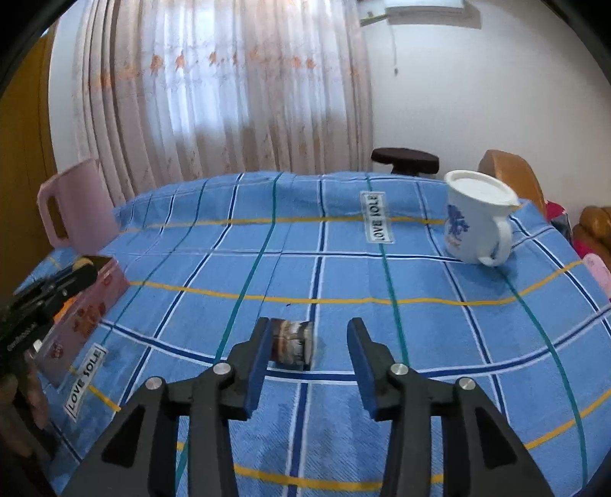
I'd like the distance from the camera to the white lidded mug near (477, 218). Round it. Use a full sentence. In camera coordinates, the white lidded mug near (477, 218) has a depth of 8 inches.
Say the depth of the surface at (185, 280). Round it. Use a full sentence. The distance from the camera to the surface at (185, 280) is 10 inches.
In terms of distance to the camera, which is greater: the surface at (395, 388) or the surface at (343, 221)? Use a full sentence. Between the surface at (395, 388) and the surface at (343, 221), the greater distance from the camera belongs to the surface at (343, 221).
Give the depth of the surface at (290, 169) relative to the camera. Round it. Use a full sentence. In this image, the depth of the surface at (290, 169) is roughly 60 inches.
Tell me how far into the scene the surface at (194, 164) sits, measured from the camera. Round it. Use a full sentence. The surface at (194, 164) is at a depth of 42 inches.
